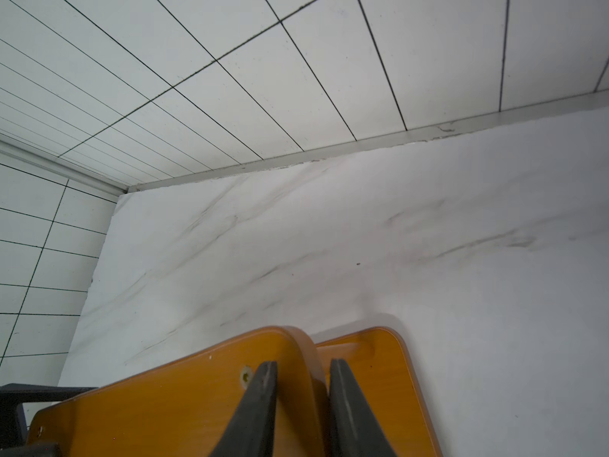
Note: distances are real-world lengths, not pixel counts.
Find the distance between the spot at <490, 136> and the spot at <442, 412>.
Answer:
20.5 centimetres
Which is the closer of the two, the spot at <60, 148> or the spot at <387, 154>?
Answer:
the spot at <387, 154>
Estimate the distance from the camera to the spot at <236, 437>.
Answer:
6.0 centimetres
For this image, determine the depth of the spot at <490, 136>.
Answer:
21.6 centimetres
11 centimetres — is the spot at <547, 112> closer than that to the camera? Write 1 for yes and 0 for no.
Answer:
0
